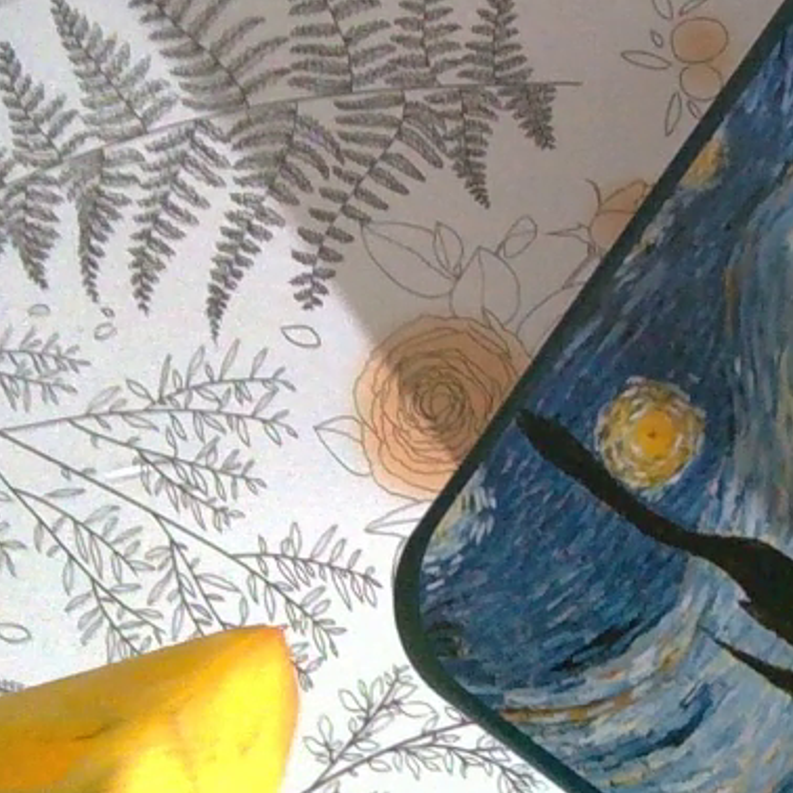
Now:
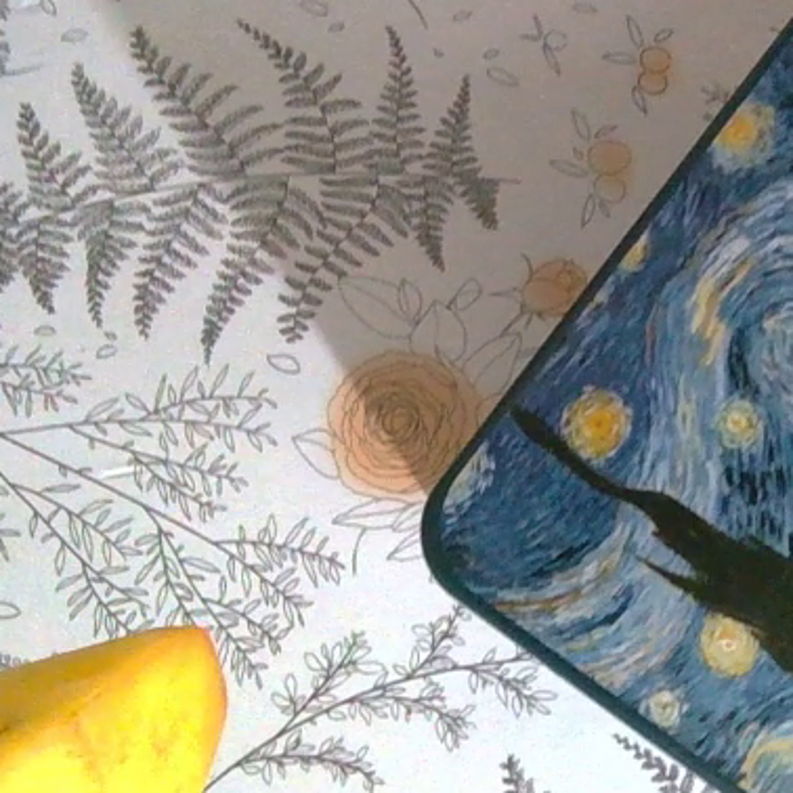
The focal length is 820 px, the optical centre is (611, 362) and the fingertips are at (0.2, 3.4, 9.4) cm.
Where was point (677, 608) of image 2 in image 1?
[782, 723]
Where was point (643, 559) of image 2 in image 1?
[726, 644]
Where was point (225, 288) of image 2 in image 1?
[230, 247]
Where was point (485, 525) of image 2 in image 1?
[484, 592]
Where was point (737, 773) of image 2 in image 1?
out of view
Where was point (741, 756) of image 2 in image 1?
out of view
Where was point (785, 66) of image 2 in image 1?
out of view
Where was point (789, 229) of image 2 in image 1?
out of view
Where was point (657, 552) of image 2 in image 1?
[749, 634]
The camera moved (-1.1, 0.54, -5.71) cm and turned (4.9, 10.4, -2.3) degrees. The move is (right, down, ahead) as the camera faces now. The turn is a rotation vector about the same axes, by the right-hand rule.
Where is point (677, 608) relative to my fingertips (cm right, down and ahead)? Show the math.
In image 1: (782, 723)
Lens distortion: small
With the camera's turn undone = (782, 723) rotated by (-4.9, -10.4, 2.3) degrees = (618, 806)
Disparity in y = 806 − 608 = 198 px
Pixels from centre = 806 − 362 = 444 px
Depth = (focal length × move down − pixels from centre × move ahead) ÷ disparity = (820 × 0.54 − 444 × (-5.71)) ÷ 198 = (442.8 − (-2535.24)) ÷ 198 = 2978.04 ÷ 198 = 15.0 cm
Right of the camera = (x − centre x) × depth ÷ focal length = (677 − 611) × 15.0 ÷ 820 = 1.2 cm
Down from the camera = (y − centre y) × depth ÷ focal length = (608 − 362) × 15.0 ÷ 820 = 4.5 cm
From the fingertips = (right, down, depth) − fingertips = (1.2, 4.5, 15.0) − (0.2, 3.4, 9.4) = (1.0, 1.1, 5.6) cm
Is that point where the fingertips would close? no
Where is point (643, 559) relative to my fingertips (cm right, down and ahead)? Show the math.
In image 1: (726, 644)
Lens distortion: small
With the camera's turn undone = (726, 644) rotated by (-4.9, -10.4, 2.3) degrees = (565, 724)
Disparity in y = 724 − 559 = 165 px
Pixels from centre = 724 − 362 = 362 px
Depth = (focal length × move down − pixels from centre × move ahead) ÷ disparity = (820 × 0.54 − 362 × (-5.71)) ÷ 165 = (442.8 − (-2067.02)) ÷ 165 = 2509.82 ÷ 165 = 15.2 cm
Right of the camera = (x − centre x) × depth ÷ focal length = (643 − 611) × 15.2 ÷ 820 = 0.6 cm
Down from the camera = (y − centre y) × depth ÷ focal length = (559 − 362) × 15.2 ÷ 820 = 3.7 cm
From the fingertips = (right, down, depth) − fingertips = (0.6, 3.7, 15.2) − (0.2, 3.4, 9.4) = (0.4, 0.3, 5.8) cm
Is that point where the fingertips would close? no
